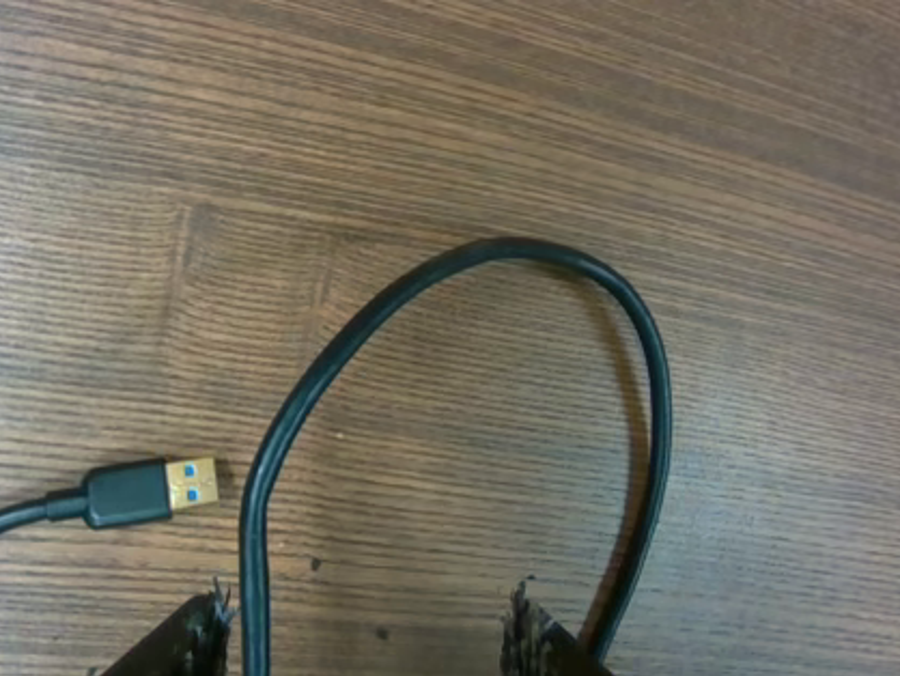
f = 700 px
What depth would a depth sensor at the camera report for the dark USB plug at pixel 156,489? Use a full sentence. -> Relative to the camera, the dark USB plug at pixel 156,489 sits at a depth of 17cm.
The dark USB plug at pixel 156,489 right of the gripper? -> no
